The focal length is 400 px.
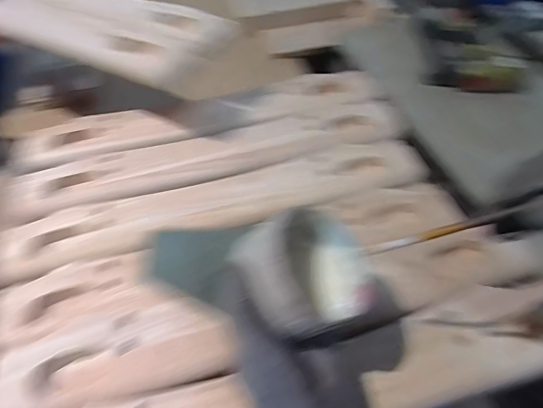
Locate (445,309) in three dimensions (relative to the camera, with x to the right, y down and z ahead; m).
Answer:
(0.151, 0.091, 0.364)

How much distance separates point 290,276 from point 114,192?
0.301 meters

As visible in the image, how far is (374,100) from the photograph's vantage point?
55.3cm

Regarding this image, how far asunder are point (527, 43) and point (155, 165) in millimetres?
755

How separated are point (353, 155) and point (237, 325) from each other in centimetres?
32.0

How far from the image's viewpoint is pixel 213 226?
17.40 inches

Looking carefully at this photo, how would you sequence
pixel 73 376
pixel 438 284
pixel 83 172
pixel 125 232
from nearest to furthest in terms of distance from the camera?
pixel 73 376, pixel 438 284, pixel 125 232, pixel 83 172

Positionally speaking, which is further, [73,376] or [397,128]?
[397,128]

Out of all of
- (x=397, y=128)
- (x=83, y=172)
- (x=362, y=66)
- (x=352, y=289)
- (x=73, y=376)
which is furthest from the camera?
(x=362, y=66)

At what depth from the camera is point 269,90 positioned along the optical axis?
0.592 m

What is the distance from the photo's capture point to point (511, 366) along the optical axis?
350 mm

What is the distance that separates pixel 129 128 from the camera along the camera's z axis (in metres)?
0.523

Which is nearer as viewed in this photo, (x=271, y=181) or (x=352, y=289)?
(x=352, y=289)

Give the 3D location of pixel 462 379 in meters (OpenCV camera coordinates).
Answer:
(0.154, 0.141, 0.342)

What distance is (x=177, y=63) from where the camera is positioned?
412 millimetres

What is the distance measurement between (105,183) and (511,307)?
44.8 centimetres

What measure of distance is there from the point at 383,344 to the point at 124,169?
0.351m

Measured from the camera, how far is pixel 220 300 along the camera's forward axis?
0.250 meters

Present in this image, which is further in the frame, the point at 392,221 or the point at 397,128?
the point at 397,128

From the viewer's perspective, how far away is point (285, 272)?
0.820 feet

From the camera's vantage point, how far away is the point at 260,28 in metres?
0.909

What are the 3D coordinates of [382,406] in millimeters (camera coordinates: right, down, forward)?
(85, 156, 325)

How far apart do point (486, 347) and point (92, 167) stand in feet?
1.513
